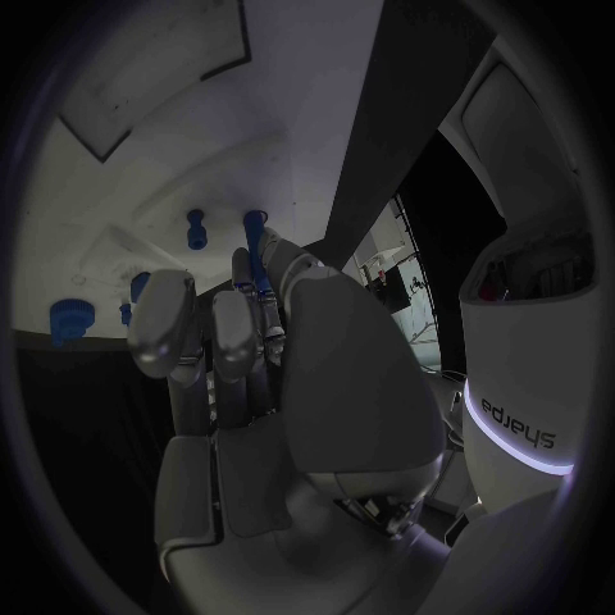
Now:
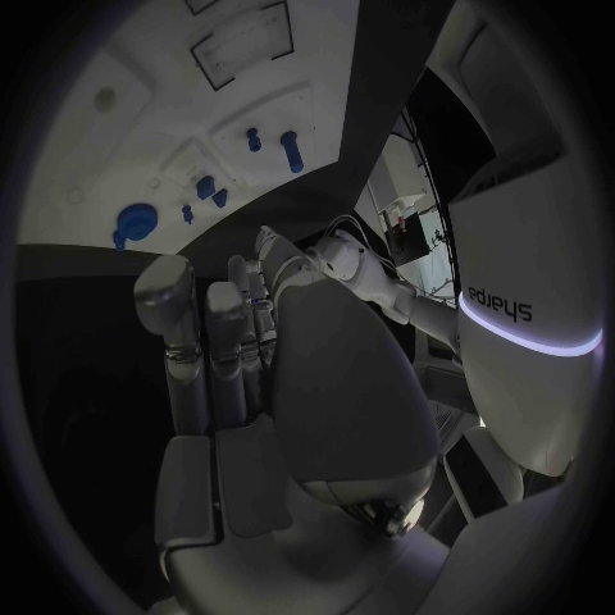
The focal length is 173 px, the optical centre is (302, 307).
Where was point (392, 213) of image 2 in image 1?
[373, 267]
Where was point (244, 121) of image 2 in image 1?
[180, 199]
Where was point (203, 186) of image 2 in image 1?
[137, 284]
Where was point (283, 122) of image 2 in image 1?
[245, 198]
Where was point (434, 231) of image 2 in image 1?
[412, 278]
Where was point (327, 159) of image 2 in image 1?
[310, 238]
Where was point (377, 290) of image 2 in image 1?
hidden
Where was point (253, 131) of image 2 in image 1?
[196, 214]
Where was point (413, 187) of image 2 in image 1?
[392, 241]
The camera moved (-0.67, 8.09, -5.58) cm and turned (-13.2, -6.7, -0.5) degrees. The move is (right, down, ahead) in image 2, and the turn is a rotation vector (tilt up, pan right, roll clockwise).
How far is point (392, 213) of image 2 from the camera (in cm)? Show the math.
Match in image 1: (373, 267)
Lens distortion: too large to triangulate
Depth ≈ 150.6 cm
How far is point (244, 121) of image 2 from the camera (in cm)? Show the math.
Match in image 1: (180, 199)
Lens distortion: too large to triangulate
Depth ≈ 13.2 cm
